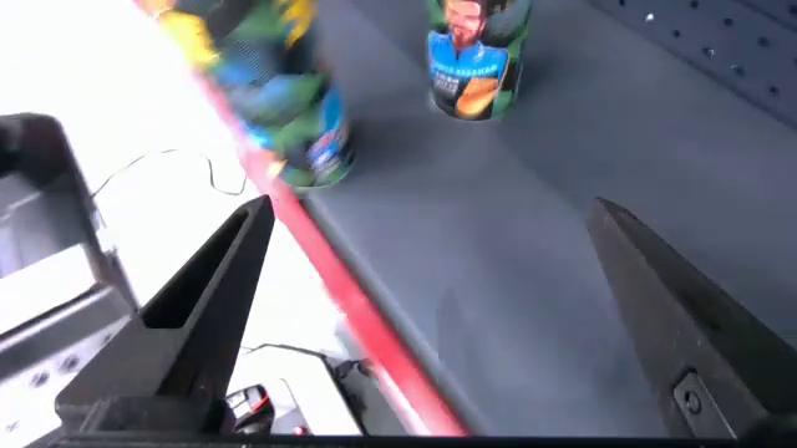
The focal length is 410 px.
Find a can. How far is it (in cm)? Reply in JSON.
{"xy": [480, 26], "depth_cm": 22.4}
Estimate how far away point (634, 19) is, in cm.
32.2
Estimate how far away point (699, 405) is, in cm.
7.9
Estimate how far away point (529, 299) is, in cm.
24.2
